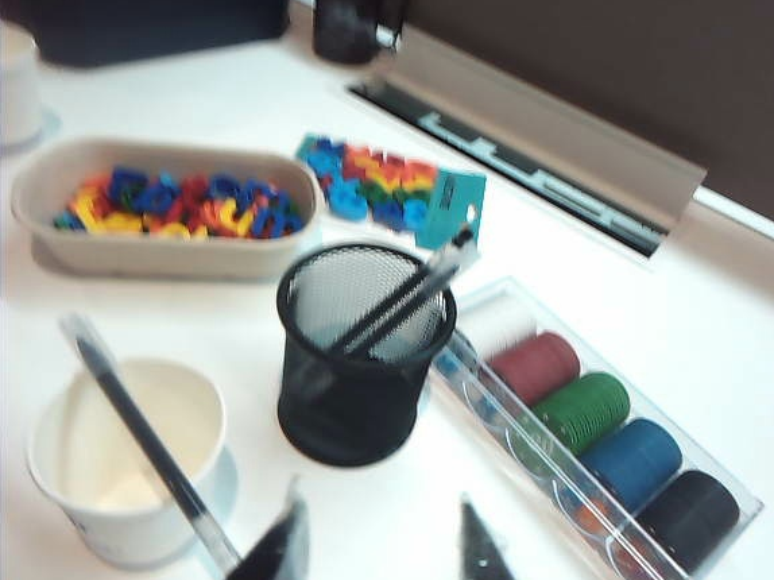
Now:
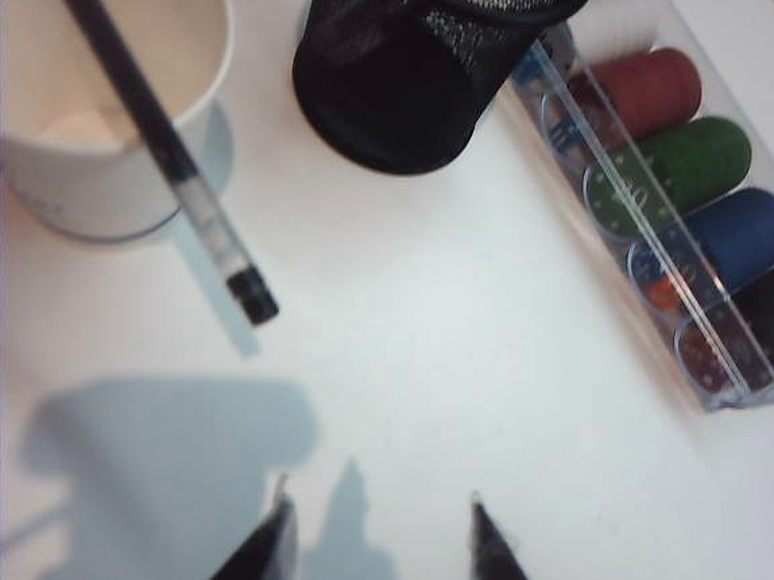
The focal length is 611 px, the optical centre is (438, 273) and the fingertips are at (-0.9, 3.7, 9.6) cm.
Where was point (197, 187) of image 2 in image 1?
[206, 519]
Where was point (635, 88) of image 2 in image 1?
[523, 367]
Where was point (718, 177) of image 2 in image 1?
[604, 417]
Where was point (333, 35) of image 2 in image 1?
[301, 381]
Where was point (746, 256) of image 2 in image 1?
[638, 476]
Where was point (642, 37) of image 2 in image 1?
[525, 328]
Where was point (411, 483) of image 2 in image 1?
out of view
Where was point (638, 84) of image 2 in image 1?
[525, 364]
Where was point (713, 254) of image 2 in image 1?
[610, 481]
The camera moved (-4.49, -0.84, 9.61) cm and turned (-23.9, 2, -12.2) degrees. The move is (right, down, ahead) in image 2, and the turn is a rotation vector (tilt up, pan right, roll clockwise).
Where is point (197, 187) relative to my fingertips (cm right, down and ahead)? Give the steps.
Match in image 1: (206, 519)
Lens distortion: small, but the point shifts too little to triangulate reliably
Depth ≈ 13.3 cm
Right of the camera = (x - centre x) · depth / focal length = (197 - 438) · 13.3 / 611 = -5.2 cm
Down from the camera = (y - centre y) · depth / focal length = (187 - 273) · 13.3 / 611 = -1.9 cm
Offset = (right, down, depth) - fingertips = (-5.2, -1.9, 13.3) - (-0.9, 3.7, 9.6) = (-4.3, -5.6, 3.7) cm
If I closed now, would that point be between the fingertips? no
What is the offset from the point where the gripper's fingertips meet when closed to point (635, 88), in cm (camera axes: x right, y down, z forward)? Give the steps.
Match in image 1: (523, 367)
Lens distortion: small
With the camera's turn undone = (523, 367) rotated by (23.9, -2, 12.2) degrees = (508, 124)
Parallax in x = 508 - 635 = -127 px
Pixels from centre = 508 - 438 = 70 px
Depth = (focal length · move right - pixels from centre · move ahead) / parallax = (611 · (-4.49) - 70 · 9.61) / (-127) = (-2743.39 - 672.7) / (-127) = -3416.09 / (-127) = 26.9 cm
Right of the camera = (x - centre x) · depth / focal length = (635 - 438) · 26.9 / 611 = 8.7 cm
Down from the camera = (y - centre y) · depth / focal length = (88 - 273) · 26.9 / 611 = -8.1 cm
Offset = (right, down, depth) - fingertips = (8.7, -8.1, 26.9) - (-0.9, 3.7, 9.6) = (9.6, -11.8, 17.3) cm
If I closed now, would that point be between the fingertips? no
